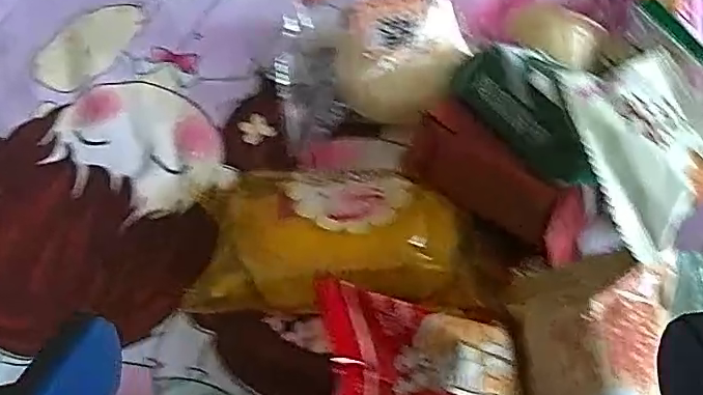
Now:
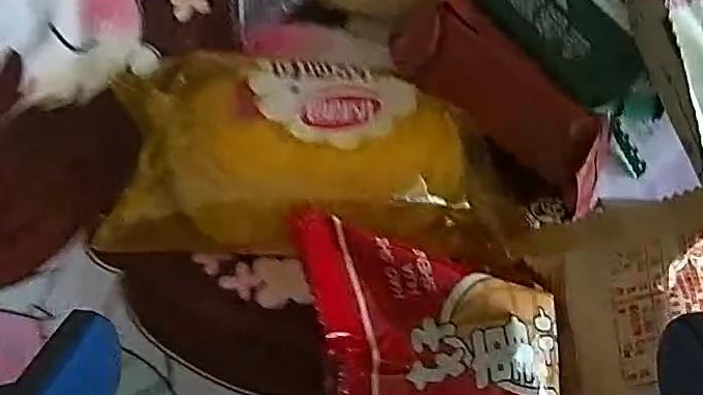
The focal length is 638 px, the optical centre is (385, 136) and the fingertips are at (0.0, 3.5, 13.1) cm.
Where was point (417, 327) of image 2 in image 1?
[399, 353]
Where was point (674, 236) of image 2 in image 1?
[600, 279]
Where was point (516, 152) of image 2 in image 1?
[504, 224]
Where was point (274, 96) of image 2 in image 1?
[306, 200]
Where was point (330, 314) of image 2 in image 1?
[338, 348]
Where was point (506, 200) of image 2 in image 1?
[493, 261]
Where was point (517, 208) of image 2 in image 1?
[504, 267]
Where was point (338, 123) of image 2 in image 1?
[353, 216]
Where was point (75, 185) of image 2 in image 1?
[175, 271]
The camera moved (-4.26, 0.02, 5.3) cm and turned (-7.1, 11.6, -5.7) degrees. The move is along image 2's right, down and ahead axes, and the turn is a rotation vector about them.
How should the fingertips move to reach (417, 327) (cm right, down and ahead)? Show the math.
In image 1: (399, 353)
Lens distortion: small
Corrected for the turn = (399, 353) rotated by (7.1, -11.6, 5.7) degrees = (253, 265)
Shift in x = 253 − 417 = -164 px
Pixels from centre = 253 − 385 = -132 px
Depth = (focal length × move right − pixels from centre × move ahead) / shift = (638 × (-4.26) − (-132) × 5.3) / (-164) = (-2717.88 − (-699.6)) / (-164) = -2018.28 / (-164) = 12.3 cm
Right of the camera = (x − centre x) × depth / focal length = (417 − 385) × 12.3 / 638 = 0.6 cm
Down from the camera = (y − centre y) × depth / focal length = (327 − 136) × 12.3 / 638 = 3.7 cm
From the fingertips = (right, down, depth) − fingertips = (0.6, 3.7, 12.3) − (0.0, 3.5, 13.1) = (0.6, 0.2, -0.8) cm
Is that point where the fingertips would close? yes
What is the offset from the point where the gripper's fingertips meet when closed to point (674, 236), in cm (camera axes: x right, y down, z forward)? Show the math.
In image 1: (600, 279)
Lens distortion: large, but it mostly cancels out here
Corrected for the turn = (600, 279) rotated by (7.1, -11.6, 5.7) degrees = (450, 206)
Shift in x = 450 − 674 = -224 px
Pixels from centre = 450 − 385 = 65 px
Depth = (focal length × move right − pixels from centre × move ahead) / shift = (638 × (-4.26) − 65 × 5.3) / (-224) = (-2717.88 − 344.5) / (-224) = -3062.38 / (-224) = 13.7 cm
Right of the camera ≈ 6.8 cm
Down from the camera ≈ 2.3 cm
From the fingertips = (right, down, depth) − fingertips = (6.8, 2.3, 13.7) − (0.0, 3.5, 13.1) = (6.8, -1.2, 0.6) cm
Is that point where the fingertips would close? no
